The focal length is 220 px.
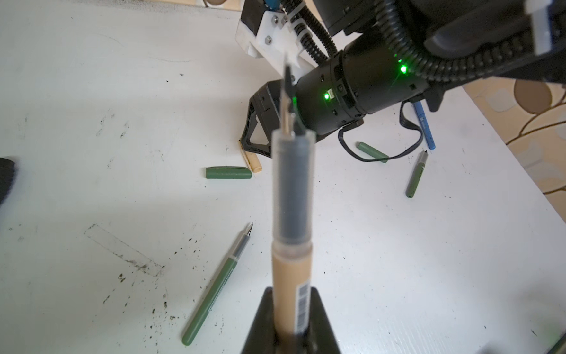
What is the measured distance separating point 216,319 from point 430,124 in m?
0.522

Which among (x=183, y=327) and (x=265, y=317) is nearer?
(x=265, y=317)

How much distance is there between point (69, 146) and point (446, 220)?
1.787ft

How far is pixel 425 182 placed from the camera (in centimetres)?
38.1

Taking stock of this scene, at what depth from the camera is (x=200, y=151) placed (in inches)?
11.71

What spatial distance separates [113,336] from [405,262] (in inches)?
13.64

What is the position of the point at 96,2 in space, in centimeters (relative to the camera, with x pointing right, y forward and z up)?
(-30.7, 36.9, 27.1)

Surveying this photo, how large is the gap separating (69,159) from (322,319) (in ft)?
1.046

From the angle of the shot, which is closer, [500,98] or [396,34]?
[396,34]

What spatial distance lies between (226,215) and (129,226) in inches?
3.97

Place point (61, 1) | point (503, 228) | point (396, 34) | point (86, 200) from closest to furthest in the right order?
1. point (396, 34)
2. point (86, 200)
3. point (61, 1)
4. point (503, 228)

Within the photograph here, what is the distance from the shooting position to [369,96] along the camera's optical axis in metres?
0.159

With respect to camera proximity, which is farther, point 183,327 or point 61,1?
point 61,1

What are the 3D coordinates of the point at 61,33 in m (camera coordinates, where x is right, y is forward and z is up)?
(-0.319, 0.324, 0.193)

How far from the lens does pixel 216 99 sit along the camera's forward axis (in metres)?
0.344

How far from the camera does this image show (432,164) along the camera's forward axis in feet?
1.338

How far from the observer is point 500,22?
3.68 inches

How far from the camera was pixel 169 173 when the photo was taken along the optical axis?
27.4cm

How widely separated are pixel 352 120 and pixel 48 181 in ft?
1.046

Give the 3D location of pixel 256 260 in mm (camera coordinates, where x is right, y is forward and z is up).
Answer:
(-31, 256, -92)

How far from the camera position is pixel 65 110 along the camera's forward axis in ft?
0.909

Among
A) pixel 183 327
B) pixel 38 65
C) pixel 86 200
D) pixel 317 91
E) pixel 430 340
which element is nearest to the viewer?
pixel 317 91

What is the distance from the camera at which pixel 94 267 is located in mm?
217
